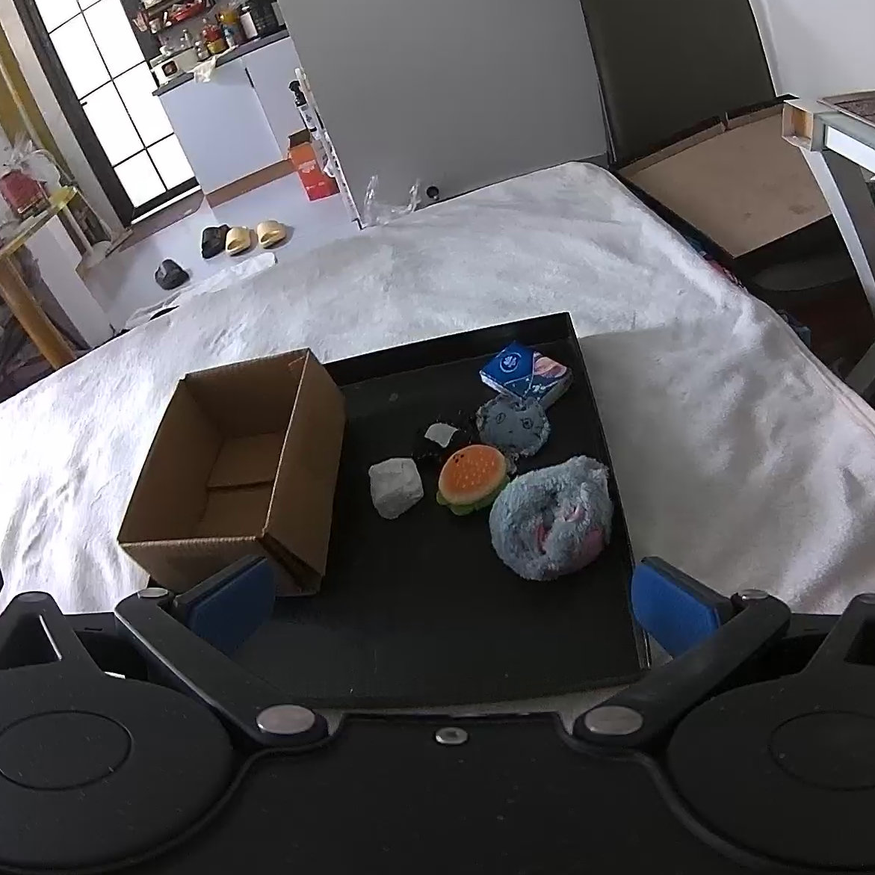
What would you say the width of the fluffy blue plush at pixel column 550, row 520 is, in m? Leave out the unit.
0.081

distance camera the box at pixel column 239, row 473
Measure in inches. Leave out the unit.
19.5

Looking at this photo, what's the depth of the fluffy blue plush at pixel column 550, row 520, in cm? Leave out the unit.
34.5

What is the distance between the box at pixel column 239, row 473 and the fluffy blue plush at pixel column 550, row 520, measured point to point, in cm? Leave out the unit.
30.1

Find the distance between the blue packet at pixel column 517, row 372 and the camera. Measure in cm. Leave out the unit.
47.4

